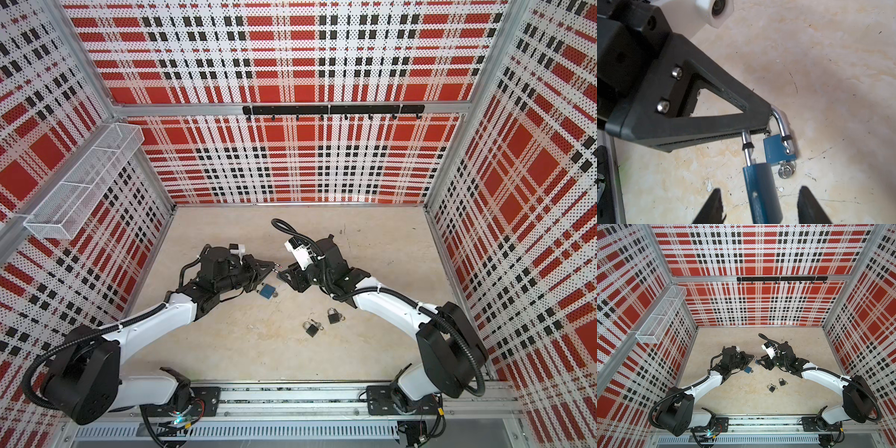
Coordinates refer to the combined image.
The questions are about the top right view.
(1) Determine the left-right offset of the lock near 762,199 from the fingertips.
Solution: Right by 0.4 cm.
